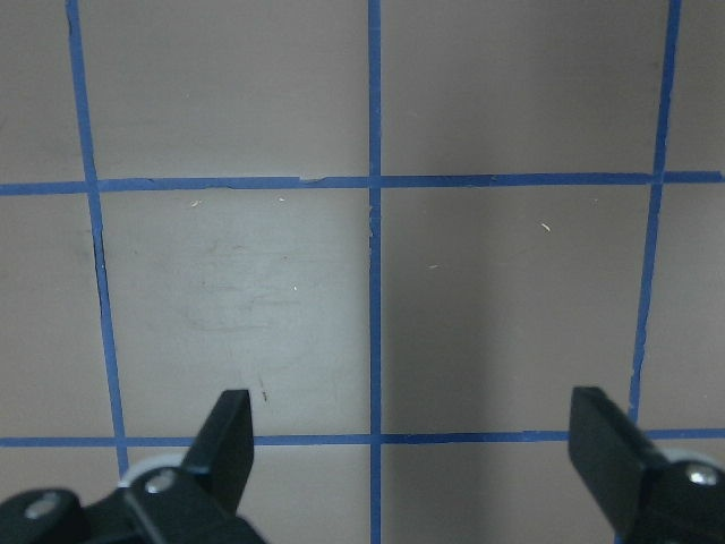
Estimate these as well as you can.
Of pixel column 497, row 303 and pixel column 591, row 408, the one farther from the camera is pixel column 497, row 303.
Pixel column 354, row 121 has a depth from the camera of 43.4 centimeters.
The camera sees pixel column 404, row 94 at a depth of 43.0 centimeters.
